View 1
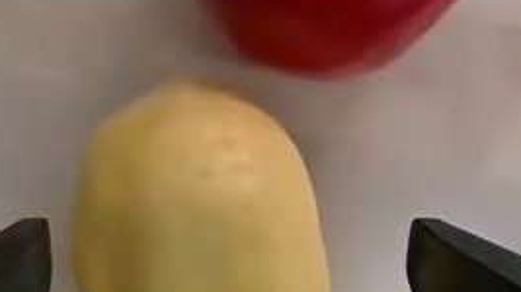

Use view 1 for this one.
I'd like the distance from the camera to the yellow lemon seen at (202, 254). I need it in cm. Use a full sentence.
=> The yellow lemon seen at (202, 254) has a depth from the camera of 12.6 centimeters.
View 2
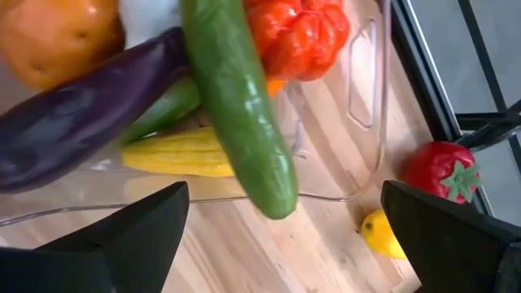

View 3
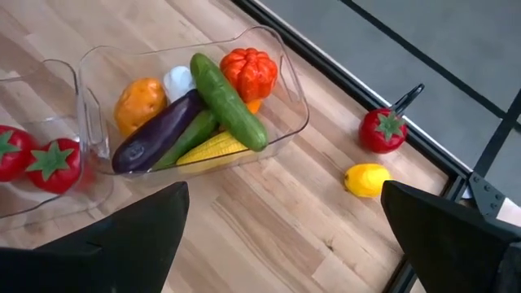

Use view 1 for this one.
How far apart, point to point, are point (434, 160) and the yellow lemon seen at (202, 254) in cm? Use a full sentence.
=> Between point (434, 160) and the yellow lemon seen at (202, 254), the distance is 8.9 centimeters.
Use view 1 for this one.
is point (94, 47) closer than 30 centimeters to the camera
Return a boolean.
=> true
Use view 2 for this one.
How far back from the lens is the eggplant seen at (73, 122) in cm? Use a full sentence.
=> The scene depth at the eggplant seen at (73, 122) is 14.5 centimeters.
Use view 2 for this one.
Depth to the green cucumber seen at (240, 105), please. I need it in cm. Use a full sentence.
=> The green cucumber seen at (240, 105) lies at roughly 14.8 centimeters from the camera.
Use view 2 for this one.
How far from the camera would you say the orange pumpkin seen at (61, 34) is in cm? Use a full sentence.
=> From the lens, the orange pumpkin seen at (61, 34) is about 15.9 centimeters away.
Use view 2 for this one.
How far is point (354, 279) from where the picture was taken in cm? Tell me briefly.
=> The distance from the camera to point (354, 279) is 30.7 centimeters.
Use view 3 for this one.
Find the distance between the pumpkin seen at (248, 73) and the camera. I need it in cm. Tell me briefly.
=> The depth of the pumpkin seen at (248, 73) is 35.5 centimeters.
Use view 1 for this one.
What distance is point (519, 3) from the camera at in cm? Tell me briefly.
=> The camera sees point (519, 3) at a depth of 19.4 centimeters.
